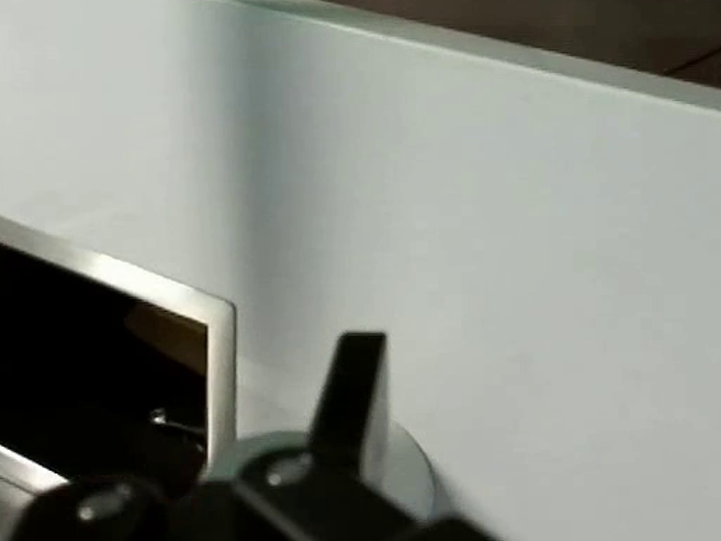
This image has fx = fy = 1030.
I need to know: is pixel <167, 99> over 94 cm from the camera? No
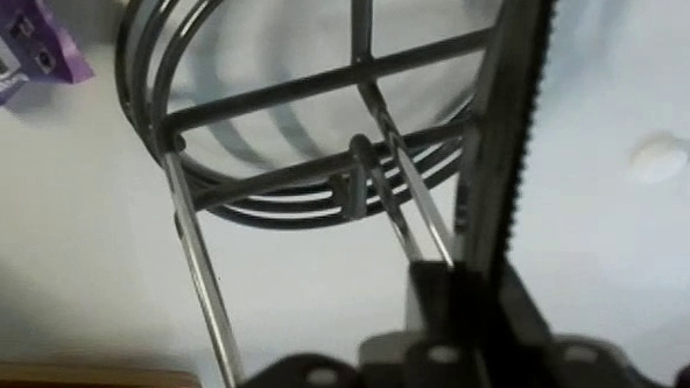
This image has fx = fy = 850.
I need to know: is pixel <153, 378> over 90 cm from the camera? No
